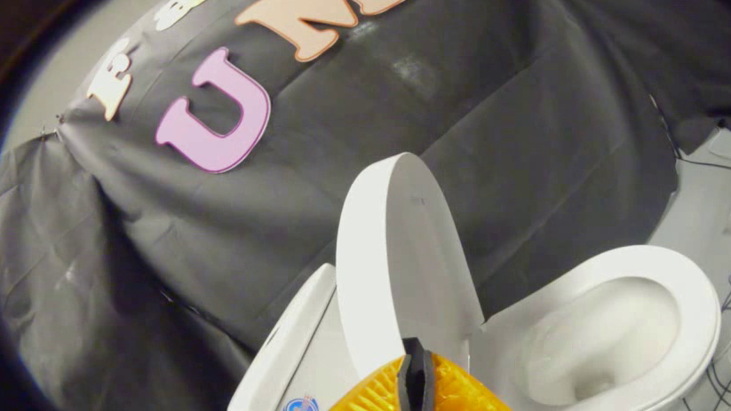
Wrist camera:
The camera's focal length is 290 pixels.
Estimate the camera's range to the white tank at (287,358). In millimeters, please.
Maybe 285 mm.
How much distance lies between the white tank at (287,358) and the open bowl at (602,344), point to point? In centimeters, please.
Roughly 47.0 cm in a straight line.
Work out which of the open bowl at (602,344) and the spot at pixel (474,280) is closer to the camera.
That would be the open bowl at (602,344).
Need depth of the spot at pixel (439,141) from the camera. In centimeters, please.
Roughly 62.6 cm.
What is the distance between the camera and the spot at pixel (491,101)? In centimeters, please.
60.9 cm or so.
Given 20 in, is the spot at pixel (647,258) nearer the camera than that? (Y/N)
Y
